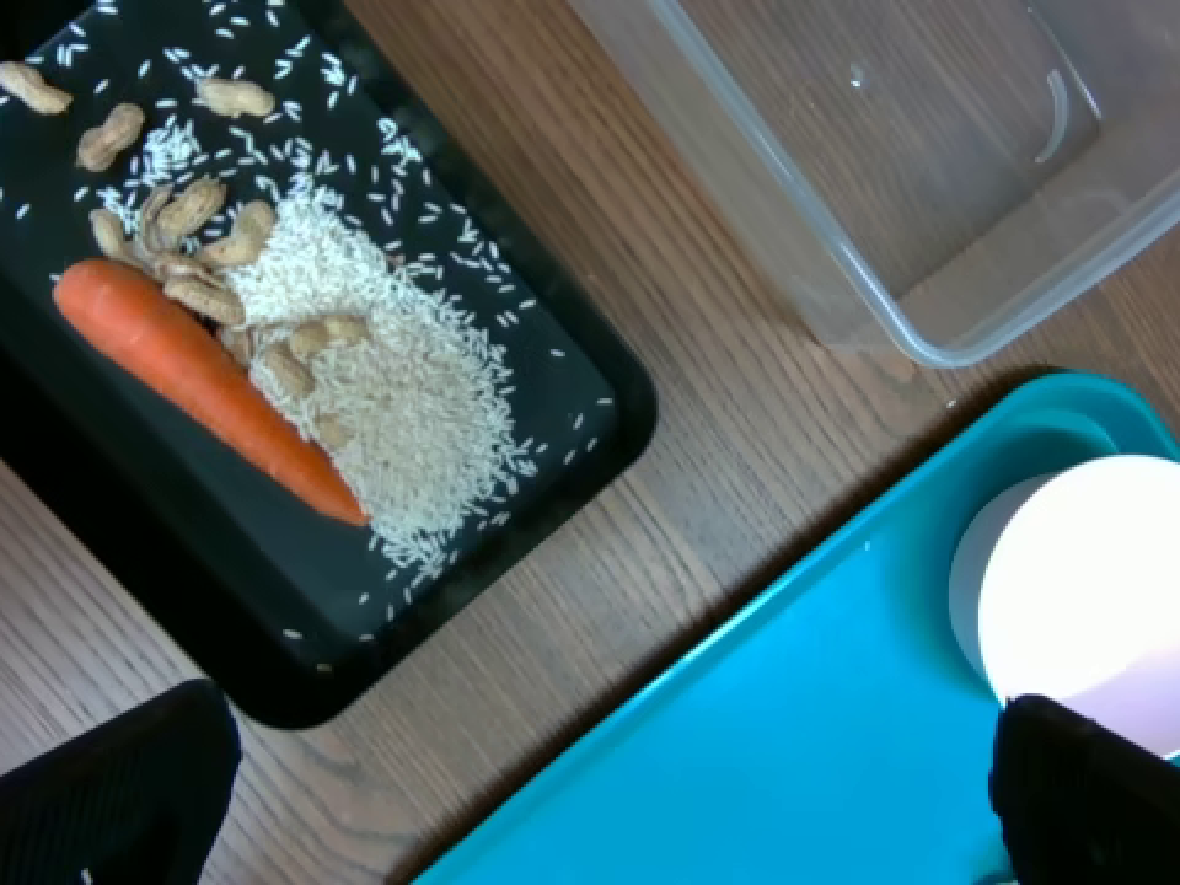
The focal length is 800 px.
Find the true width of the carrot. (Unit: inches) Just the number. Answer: 1.0
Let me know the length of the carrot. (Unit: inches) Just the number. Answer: 5.0
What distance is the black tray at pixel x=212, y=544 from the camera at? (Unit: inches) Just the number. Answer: 12.2
